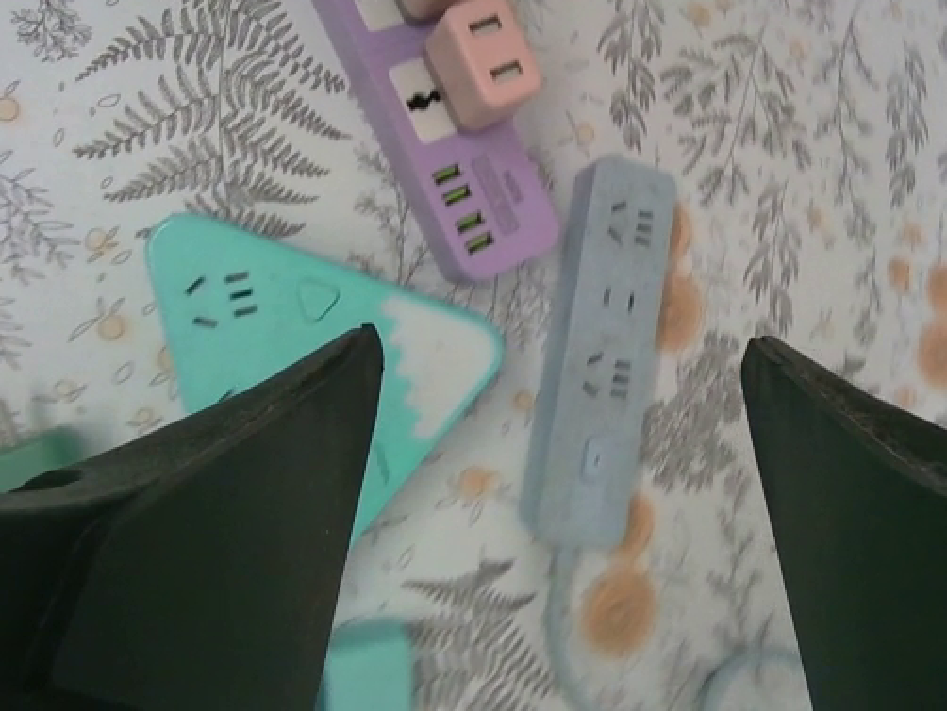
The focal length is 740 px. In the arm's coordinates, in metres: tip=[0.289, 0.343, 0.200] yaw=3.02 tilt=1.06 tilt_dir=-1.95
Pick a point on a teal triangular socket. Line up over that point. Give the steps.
Teal triangular socket: pixel (283, 315)
Spot straight below the gripper: (403, 353)
Gap right in the image ≈ -0.043 m
Gap up in the image ≈ 0.013 m
Image right, in the arm's axes = (cos(yaw), sin(yaw)) = (cos(3.02), sin(3.02)) = (-0.993, 0.121)
Image up, in the arm's axes = (-sin(yaw), cos(yaw)) = (-0.121, -0.993)
Move = gap right · image right + gap up · image up = -0.043 · (-0.993, 0.121) + 0.013 · (-0.121, -0.993) = (0.041, -0.018) m
Goal = tip + move = (0.289, 0.343) + (0.041, -0.018) = (0.330, 0.325) m
Distance to move = √(0.041² + (-0.018)²) = 0.045 m
Already lined up (within 0.02 m)? 0.045 ≥ 0.02, so no
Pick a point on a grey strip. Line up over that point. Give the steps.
Grey strip: pixel (600, 353)
Spot straight below the gripper: (403, 353)
Gap right in the image ≈ 0.092 m
Gap up in the image ≈ 0.001 m
Image right, in the arm's axes = (cos(yaw), sin(yaw)) = (cos(3.02), sin(3.02)) = (-0.993, 0.121)
Image up, in the arm's axes = (-sin(yaw), cos(yaw)) = (-0.121, -0.993)
Move = gap right · image right + gap up · image up = 0.092 · (-0.993, 0.121) + 0.001 · (-0.121, -0.993) = (-0.091, 0.010) m
Goal = tip + move = (0.289, 0.343) + (-0.091, 0.010) = (0.198, 0.353) m
Distance to move = √((-0.091)² + 0.010²) = 0.092 m
Already lined up (within 0.02 m)? 0.092 ≥ 0.02, so no
